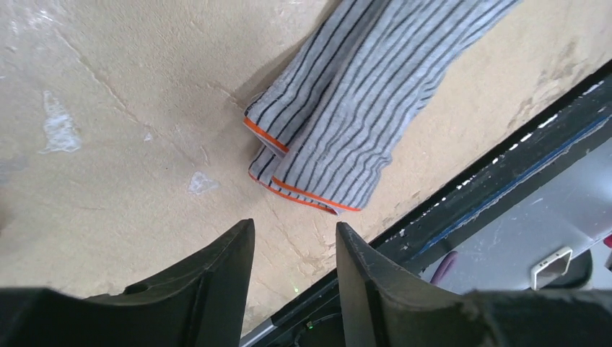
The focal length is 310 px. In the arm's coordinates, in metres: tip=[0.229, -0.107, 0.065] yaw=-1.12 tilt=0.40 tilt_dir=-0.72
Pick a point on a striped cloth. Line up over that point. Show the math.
Striped cloth: pixel (332, 113)
Spot straight below the gripper: (271, 175)
Gap right in the picture ≈ 0.032 m
Gap up in the picture ≈ 0.038 m
Picture right, in the arm's axes = (cos(yaw), sin(yaw)) = (cos(-1.12), sin(-1.12)) = (0.436, -0.900)
Picture up, in the arm's axes = (-sin(yaw), cos(yaw)) = (0.900, 0.436)
Move = gap right · picture right + gap up · picture up = 0.032 · (0.436, -0.900) + 0.038 · (0.900, 0.436) = (0.048, -0.012) m
Target = tip + move = (0.229, -0.107) + (0.048, -0.012) = (0.277, -0.119) m
Distance to move = √(0.048² + (-0.012)²) = 0.049 m
Lined up before moving (within 0.02 m)? 0.049 ≥ 0.02, so no
